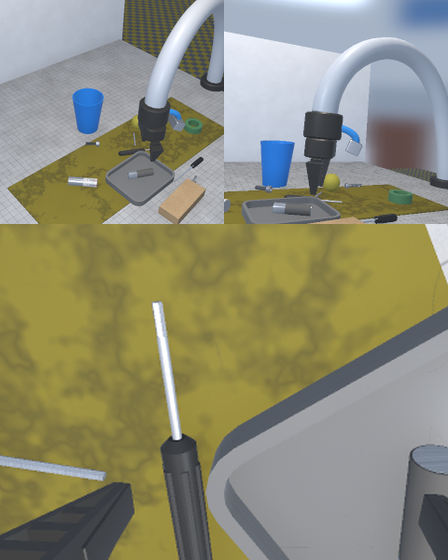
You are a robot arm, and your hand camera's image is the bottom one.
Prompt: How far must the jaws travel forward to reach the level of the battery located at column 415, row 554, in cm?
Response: 1.9 centimetres.

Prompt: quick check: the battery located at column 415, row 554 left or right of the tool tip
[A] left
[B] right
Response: B

